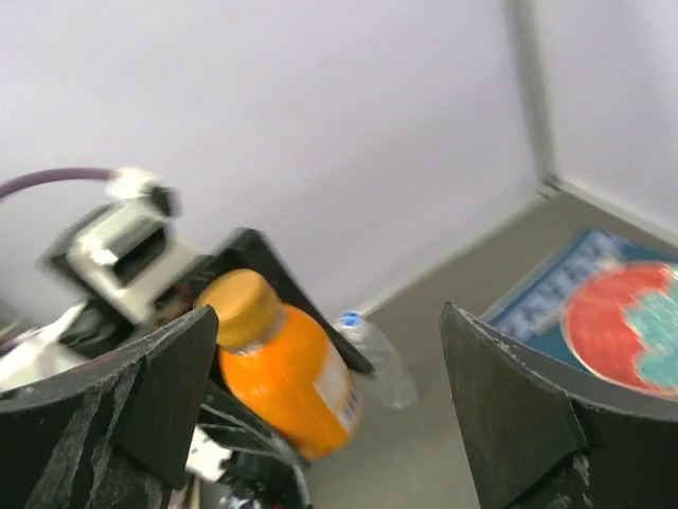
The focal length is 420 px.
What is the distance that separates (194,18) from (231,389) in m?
0.55

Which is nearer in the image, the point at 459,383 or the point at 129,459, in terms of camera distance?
the point at 129,459

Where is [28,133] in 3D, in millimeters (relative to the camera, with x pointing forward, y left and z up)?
(581, 440, 177)

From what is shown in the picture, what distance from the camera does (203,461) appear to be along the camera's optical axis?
546 mm

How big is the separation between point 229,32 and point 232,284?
1.680ft

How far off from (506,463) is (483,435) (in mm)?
14

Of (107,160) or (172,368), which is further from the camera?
(107,160)

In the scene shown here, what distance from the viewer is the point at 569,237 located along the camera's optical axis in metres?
0.77

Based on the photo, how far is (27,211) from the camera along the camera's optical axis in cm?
63.3

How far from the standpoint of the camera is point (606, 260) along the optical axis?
0.69 m

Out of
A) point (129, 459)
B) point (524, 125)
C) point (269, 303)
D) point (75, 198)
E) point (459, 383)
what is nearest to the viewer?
point (129, 459)

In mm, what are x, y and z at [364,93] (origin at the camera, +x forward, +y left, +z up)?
(703, -44, 278)

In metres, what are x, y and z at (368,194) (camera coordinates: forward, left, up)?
(0.807, -0.057, 0.123)

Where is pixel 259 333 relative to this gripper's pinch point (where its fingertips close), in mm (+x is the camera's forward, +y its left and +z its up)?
(61, 37, -18)

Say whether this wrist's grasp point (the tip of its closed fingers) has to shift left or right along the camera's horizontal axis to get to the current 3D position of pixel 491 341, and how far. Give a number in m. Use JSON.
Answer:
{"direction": "right", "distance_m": 0.043}

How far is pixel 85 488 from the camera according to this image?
70 mm

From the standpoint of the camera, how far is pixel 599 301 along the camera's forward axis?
0.63m

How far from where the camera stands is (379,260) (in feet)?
2.95

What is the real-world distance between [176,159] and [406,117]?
0.40 m

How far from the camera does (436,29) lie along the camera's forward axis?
0.68 meters

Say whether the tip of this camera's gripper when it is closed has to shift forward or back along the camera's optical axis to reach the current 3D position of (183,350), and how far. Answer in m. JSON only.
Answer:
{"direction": "back", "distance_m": 0.036}

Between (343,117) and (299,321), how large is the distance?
0.56 meters

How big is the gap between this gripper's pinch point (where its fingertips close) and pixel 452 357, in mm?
45

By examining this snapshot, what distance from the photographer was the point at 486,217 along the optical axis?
0.94 metres

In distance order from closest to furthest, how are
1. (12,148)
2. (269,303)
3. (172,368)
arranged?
1. (172,368)
2. (269,303)
3. (12,148)

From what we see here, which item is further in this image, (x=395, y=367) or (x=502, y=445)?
(x=395, y=367)

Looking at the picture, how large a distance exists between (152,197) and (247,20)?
1.529 ft
